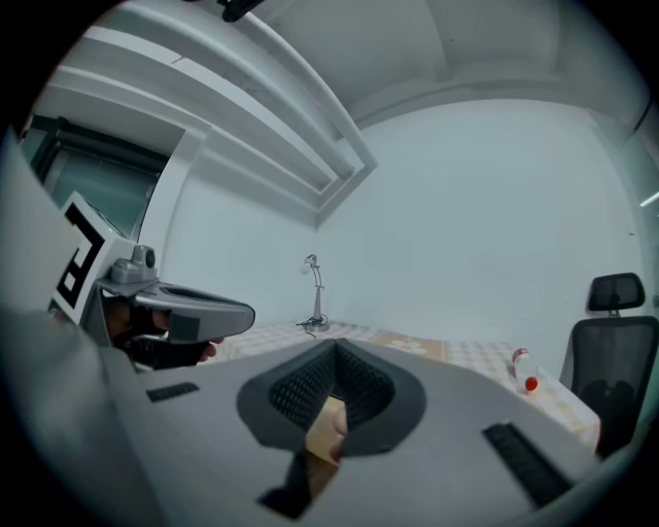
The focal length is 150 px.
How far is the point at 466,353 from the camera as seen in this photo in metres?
0.445

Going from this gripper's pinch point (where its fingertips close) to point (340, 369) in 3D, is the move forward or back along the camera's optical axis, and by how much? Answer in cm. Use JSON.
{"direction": "back", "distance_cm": 1.7}

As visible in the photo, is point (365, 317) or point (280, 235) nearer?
point (365, 317)

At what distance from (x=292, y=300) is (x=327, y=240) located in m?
0.506

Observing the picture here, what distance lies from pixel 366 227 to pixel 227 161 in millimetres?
936

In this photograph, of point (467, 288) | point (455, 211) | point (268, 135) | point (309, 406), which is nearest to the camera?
point (309, 406)

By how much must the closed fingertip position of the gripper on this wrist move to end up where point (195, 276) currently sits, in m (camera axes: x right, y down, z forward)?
(-0.629, 0.010, 0.462)

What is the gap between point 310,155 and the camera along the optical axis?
106.3 cm

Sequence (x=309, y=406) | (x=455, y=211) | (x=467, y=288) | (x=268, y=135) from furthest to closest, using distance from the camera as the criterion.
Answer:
(x=268, y=135), (x=455, y=211), (x=467, y=288), (x=309, y=406)

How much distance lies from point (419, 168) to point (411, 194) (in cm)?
20.0

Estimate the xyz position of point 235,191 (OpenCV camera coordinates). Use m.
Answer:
(-0.548, -0.394, 0.733)

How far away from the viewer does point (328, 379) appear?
8.5 cm

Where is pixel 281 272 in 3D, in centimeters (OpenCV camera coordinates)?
(-33.8, 6.2, 97.0)

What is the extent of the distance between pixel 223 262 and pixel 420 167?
50.14 inches

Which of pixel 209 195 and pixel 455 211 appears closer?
pixel 209 195

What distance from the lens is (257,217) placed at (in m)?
0.850

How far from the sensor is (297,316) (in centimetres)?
103.0

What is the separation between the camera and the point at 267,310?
861 mm

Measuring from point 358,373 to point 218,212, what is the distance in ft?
2.956

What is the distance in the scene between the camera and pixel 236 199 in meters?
0.739

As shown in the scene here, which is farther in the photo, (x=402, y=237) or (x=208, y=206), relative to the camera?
(x=402, y=237)

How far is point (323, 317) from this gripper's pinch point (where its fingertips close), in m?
0.856

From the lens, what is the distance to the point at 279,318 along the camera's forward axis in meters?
0.922

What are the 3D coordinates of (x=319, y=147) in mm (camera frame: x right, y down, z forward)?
(-92, -750, 870)

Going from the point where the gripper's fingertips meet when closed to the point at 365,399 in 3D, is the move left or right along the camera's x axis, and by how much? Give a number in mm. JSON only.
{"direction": "right", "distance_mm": 23}

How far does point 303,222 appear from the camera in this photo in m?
1.151

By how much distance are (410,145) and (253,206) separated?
113.0cm
